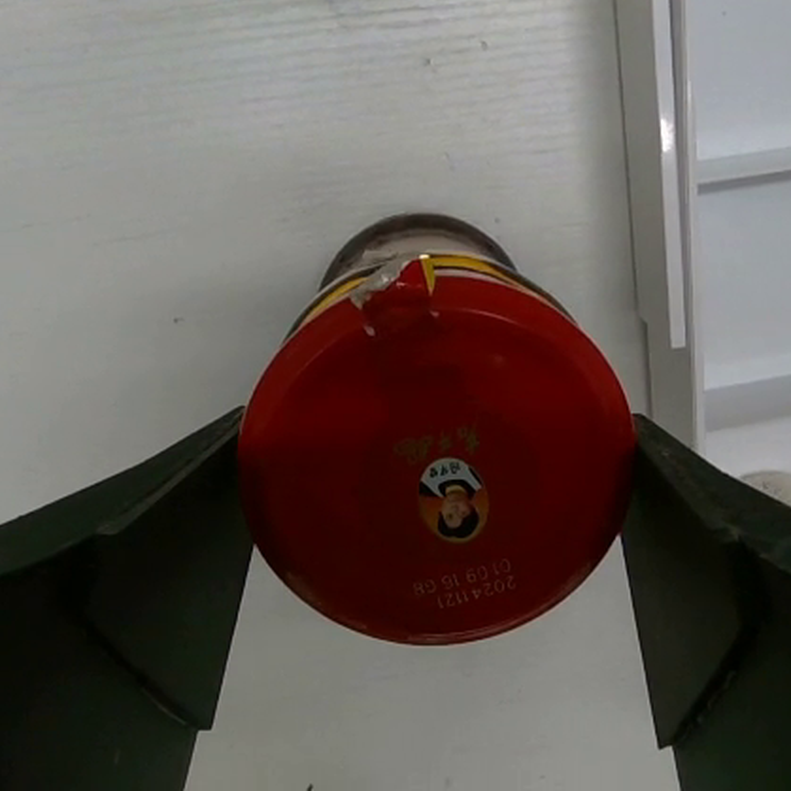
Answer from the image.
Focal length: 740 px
The real width of the red-lidded jar located at (438, 431) is roughly 0.063 metres.
The camera is separated from the red-lidded jar located at (438, 431) by 0.115 metres.
